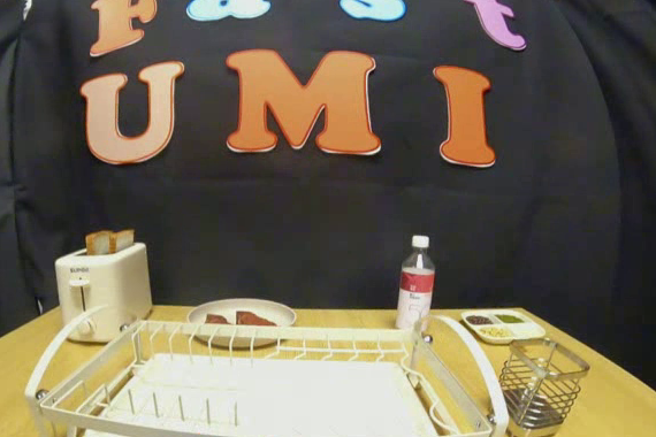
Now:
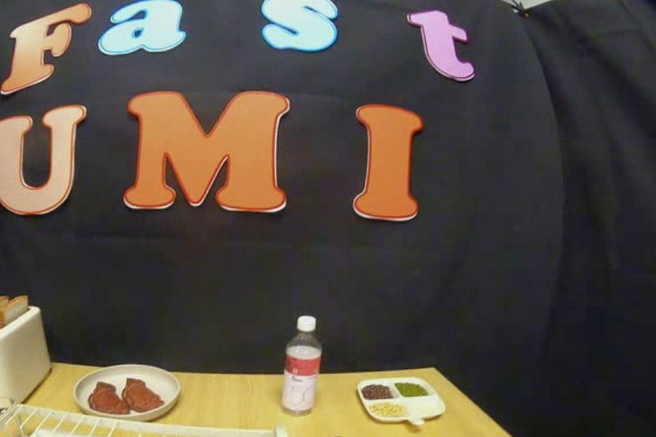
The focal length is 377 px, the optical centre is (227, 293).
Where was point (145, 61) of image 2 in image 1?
[234, 26]
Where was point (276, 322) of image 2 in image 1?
[374, 259]
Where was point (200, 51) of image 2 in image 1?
[285, 18]
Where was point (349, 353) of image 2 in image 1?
[443, 291]
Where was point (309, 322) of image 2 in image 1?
[422, 240]
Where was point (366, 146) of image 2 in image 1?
[445, 101]
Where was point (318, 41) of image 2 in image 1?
[390, 13]
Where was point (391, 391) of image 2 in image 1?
[492, 320]
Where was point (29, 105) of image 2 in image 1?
[121, 65]
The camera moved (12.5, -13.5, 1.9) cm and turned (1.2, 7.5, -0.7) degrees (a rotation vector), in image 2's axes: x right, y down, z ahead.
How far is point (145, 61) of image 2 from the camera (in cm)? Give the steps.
In image 1: (234, 26)
Lens distortion: too large to triangulate
Estimated depth ~ 70.1 cm
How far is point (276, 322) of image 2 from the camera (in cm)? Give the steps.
In image 1: (374, 259)
Lens distortion: too large to triangulate
Estimated depth ~ 82.8 cm
